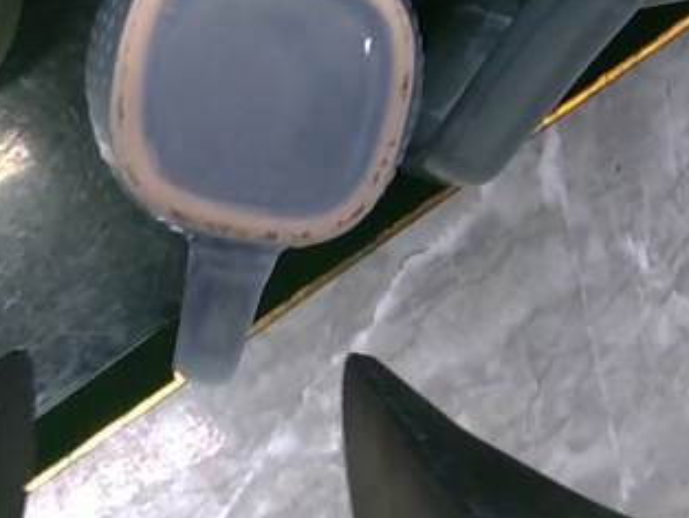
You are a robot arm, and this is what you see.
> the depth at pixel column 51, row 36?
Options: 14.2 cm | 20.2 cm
20.2 cm
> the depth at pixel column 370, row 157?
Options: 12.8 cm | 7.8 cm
12.8 cm
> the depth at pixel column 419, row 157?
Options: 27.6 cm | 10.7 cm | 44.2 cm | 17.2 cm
17.2 cm
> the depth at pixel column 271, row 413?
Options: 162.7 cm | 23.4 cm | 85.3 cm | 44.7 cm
23.4 cm
